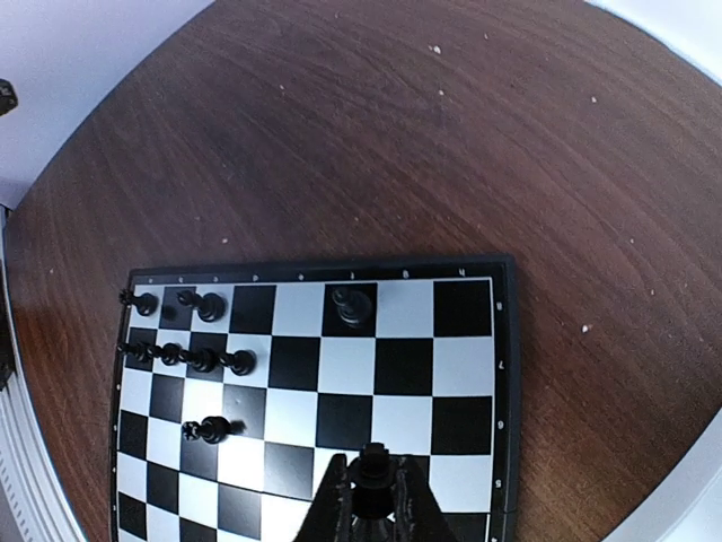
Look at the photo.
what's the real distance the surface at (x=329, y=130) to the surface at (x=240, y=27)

Somewhere around 234 mm.

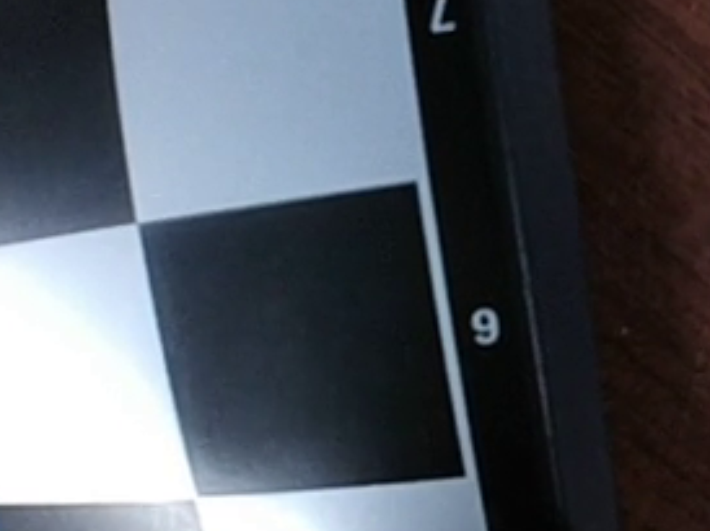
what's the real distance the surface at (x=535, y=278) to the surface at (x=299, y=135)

Somewhere around 28 mm.

